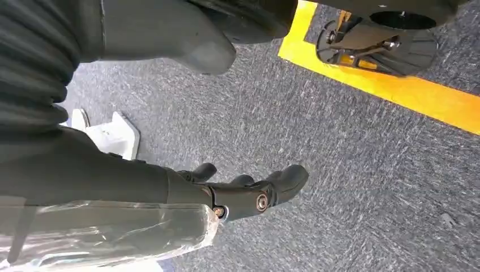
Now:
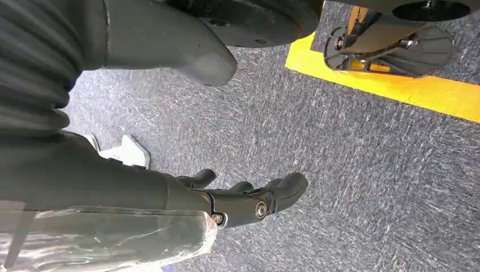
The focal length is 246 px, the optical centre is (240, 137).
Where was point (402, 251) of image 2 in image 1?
[371, 239]
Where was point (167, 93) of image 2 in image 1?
[160, 73]
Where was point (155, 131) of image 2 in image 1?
[146, 110]
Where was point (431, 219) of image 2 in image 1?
[399, 211]
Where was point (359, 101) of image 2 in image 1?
[346, 96]
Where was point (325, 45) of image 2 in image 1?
[318, 37]
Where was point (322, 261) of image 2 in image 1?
[299, 244]
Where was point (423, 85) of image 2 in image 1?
[406, 85]
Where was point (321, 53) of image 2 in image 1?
[313, 45]
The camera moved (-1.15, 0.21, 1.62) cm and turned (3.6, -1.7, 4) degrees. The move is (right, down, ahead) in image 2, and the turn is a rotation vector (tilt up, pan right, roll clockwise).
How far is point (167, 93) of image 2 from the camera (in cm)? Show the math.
Same point in image 1: (160, 73)
Lens distortion: small
Without the rotation = (160, 73) rotated by (-3.6, 1.7, -4) degrees = (165, 95)
Disparity in x = 165 - 167 = -2 px, too small to triangulate
Depth by eye: about 96.6 cm
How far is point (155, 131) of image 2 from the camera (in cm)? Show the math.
Same point in image 1: (146, 110)
Lens distortion: small
Without the rotation = (146, 110) rotated by (-3.6, 1.7, -4) degrees = (154, 132)
Disparity in x = 154 - 155 = -1 px, too small to triangulate
Depth by eye: about 103.5 cm
